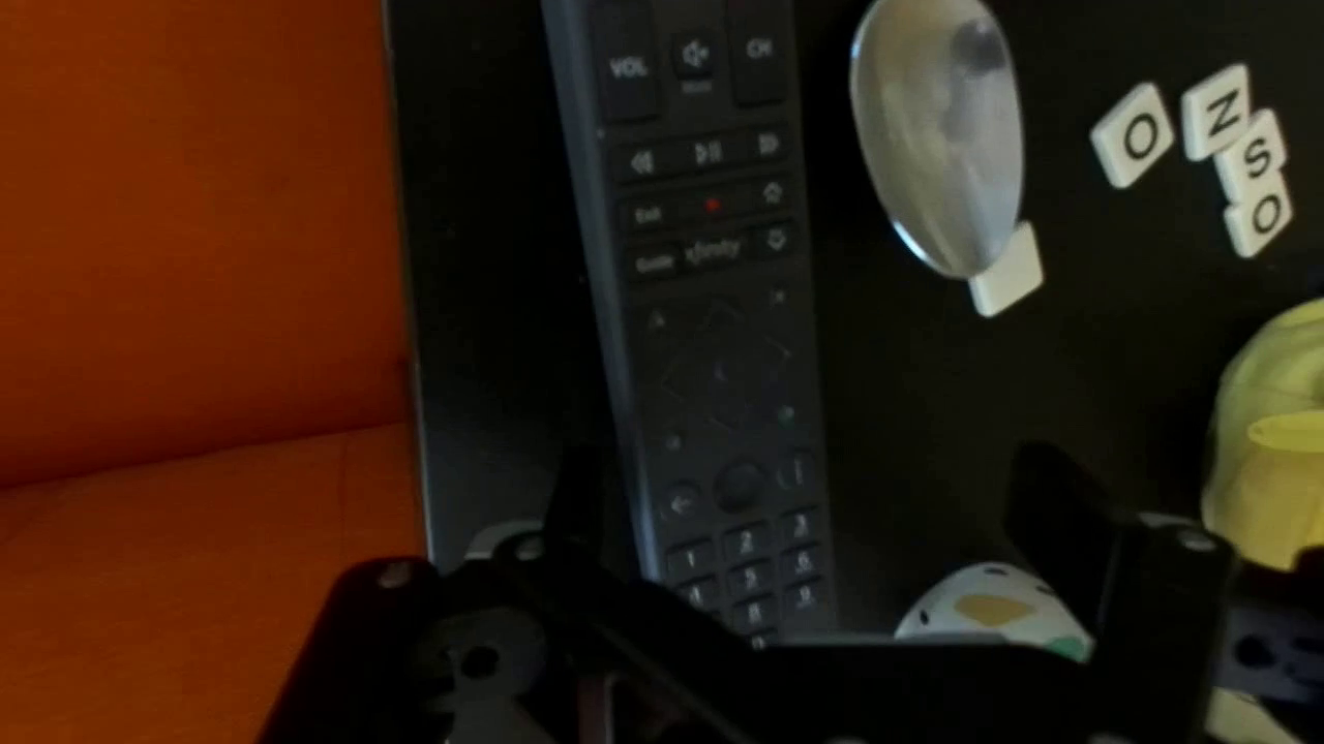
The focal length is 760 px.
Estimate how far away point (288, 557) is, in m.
0.497
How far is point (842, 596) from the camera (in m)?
0.223
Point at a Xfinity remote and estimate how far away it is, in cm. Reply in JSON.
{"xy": [678, 86], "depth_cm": 13.4}
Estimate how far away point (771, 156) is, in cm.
14.5
